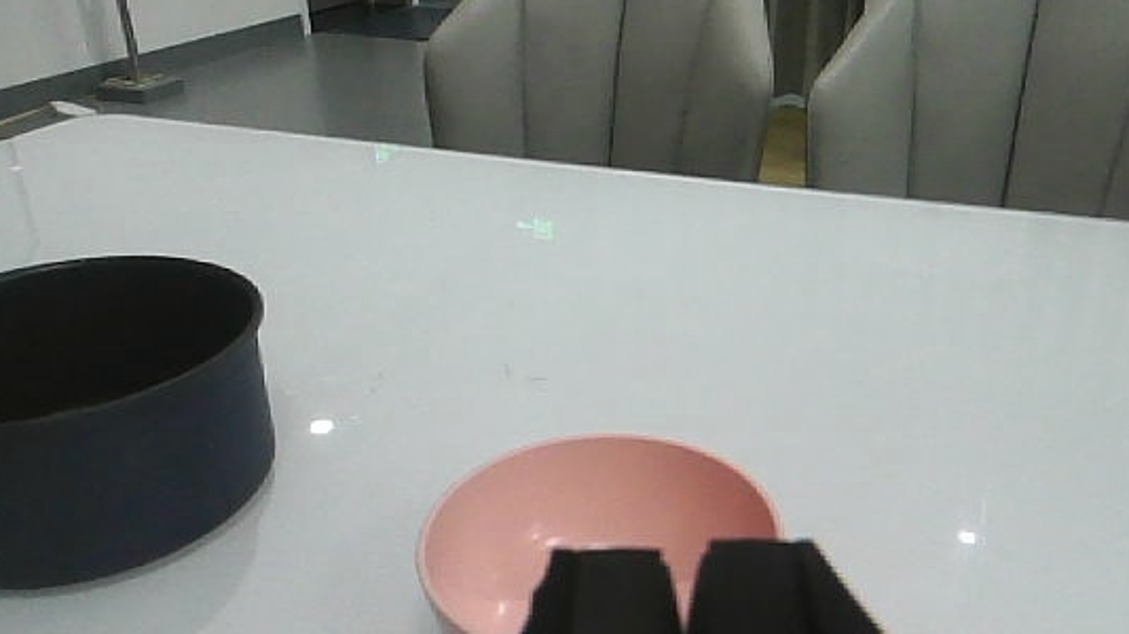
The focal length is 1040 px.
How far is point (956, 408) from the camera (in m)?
0.588
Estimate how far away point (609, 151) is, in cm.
147.3
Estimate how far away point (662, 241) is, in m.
0.812
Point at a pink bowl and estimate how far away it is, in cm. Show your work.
Pixel: (588, 491)
Endpoints: (428, 592), (747, 480)
Apparent size = sqrt((747 - 428)^2 + (592 - 480)^2) = 338 px
Physical size: about 13.4 cm
Depth = focal length * physical size / apparent size = 1040 * 13.4 / 338 = 41.2 cm
